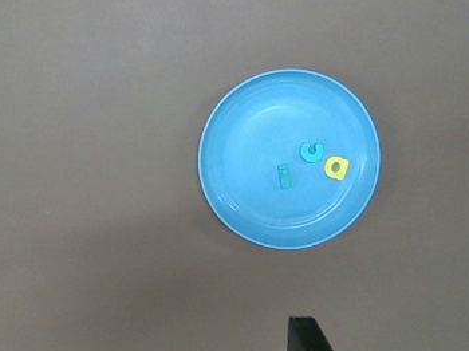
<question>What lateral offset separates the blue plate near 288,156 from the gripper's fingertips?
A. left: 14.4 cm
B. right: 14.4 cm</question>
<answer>B.</answer>
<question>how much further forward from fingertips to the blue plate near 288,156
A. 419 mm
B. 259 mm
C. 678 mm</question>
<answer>A.</answer>
